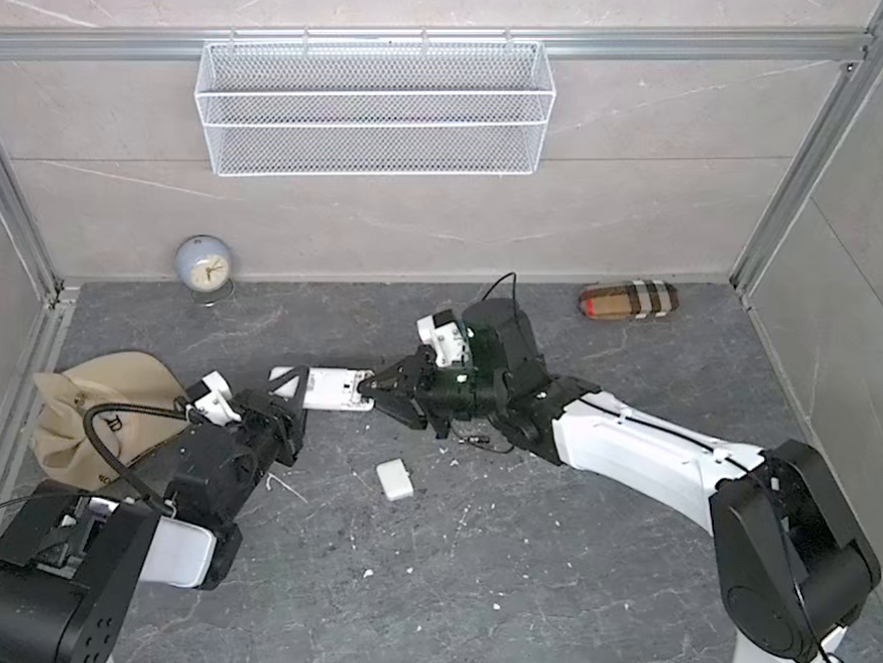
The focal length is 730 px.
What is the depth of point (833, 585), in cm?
50.4
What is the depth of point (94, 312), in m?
1.186
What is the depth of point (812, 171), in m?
1.069
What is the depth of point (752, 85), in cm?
100.0
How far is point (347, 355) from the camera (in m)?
1.129
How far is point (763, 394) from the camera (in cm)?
109.3
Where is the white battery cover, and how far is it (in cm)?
(395, 479), 99.0 cm
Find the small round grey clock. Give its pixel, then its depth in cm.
(203, 261), 116.0 cm
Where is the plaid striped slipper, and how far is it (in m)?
(643, 299), 1.162 m
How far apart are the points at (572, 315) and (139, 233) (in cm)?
71.6
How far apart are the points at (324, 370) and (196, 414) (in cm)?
15.9
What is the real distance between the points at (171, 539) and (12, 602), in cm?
16.1
